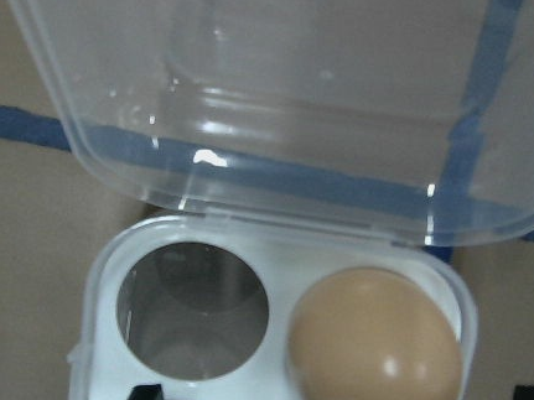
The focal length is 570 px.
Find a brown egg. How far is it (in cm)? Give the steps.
Position in the image: (376, 359)
Endpoints: (302, 394), (447, 322)
Apparent size = √((447 − 302)² + (394 − 322)²) = 162 px
Real size ≈ 3.9 cm
Depth = focal length × real size / apparent size = 570 × 3.9 / 162 = 13.7 cm
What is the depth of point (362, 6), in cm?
17.1
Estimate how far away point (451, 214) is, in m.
0.18
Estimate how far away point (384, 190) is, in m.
0.18
